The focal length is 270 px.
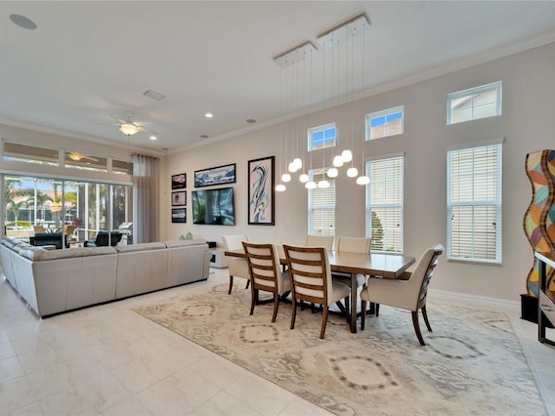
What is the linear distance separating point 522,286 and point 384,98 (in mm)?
3217

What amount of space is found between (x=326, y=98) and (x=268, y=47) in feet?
5.93

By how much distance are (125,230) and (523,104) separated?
28.5 feet

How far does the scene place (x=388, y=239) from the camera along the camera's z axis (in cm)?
447

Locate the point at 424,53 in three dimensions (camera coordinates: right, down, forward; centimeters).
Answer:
(190, -201, 361)

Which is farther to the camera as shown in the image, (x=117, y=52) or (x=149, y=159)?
(x=149, y=159)

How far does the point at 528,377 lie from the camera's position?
2.14 meters

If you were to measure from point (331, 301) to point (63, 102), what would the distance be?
18.5ft

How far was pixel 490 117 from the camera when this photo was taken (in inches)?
146

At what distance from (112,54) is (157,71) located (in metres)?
0.60

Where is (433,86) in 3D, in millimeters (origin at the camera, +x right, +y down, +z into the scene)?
(2283, -1791, 4107)

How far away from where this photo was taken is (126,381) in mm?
1944

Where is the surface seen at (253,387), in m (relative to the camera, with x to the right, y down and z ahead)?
(-0.18, 1.29, 1.93)

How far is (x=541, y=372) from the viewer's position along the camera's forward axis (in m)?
2.21

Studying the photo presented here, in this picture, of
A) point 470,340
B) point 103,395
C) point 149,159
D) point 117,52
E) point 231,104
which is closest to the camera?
point 103,395

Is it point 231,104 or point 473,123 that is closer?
point 473,123

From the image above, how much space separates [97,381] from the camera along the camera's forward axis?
1927mm

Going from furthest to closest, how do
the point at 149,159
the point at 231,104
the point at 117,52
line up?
the point at 149,159 > the point at 231,104 > the point at 117,52

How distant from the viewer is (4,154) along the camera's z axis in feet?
18.3

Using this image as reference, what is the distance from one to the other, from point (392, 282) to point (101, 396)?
8.47 feet

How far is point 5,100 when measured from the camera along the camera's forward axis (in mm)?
4597

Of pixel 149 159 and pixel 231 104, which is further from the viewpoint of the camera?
pixel 149 159

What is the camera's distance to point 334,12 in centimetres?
283
